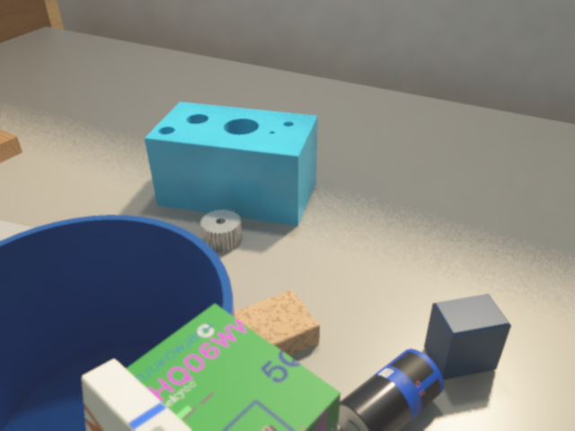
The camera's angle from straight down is 54 degrees.
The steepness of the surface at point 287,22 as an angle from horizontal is 90 degrees.
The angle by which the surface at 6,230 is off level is 31 degrees.
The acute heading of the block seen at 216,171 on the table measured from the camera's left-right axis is 15 degrees.
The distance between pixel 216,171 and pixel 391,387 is 24.8 centimeters.
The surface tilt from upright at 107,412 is 12 degrees.
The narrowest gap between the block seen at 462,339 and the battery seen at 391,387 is 1.4 centimeters.
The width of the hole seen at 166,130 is 1.5 centimeters.
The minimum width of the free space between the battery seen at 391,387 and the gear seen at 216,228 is 17.6 centimeters.
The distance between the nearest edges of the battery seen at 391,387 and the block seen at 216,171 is 17.3 centimeters.
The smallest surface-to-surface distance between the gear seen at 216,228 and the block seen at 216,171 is 1.8 centimeters.
